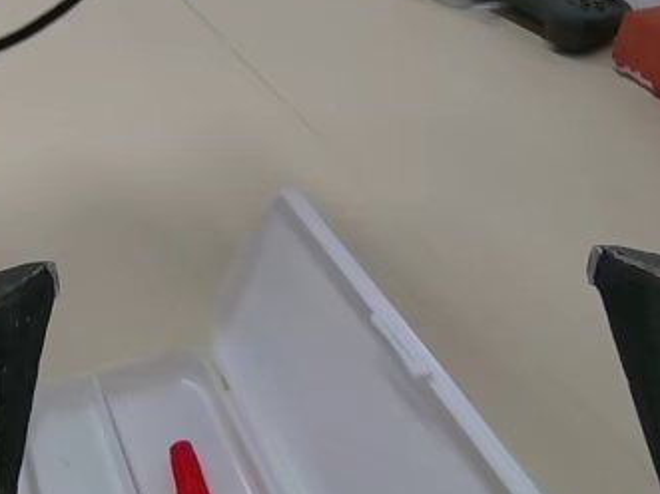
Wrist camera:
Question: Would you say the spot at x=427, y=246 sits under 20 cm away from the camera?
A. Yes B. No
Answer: B. No

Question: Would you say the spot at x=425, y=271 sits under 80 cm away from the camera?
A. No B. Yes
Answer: B. Yes

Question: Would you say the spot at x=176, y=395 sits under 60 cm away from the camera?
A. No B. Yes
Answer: B. Yes

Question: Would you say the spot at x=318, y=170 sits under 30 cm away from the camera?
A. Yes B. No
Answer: B. No

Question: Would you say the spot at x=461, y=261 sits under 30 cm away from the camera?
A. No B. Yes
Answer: A. No

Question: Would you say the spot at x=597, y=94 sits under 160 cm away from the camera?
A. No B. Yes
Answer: B. Yes

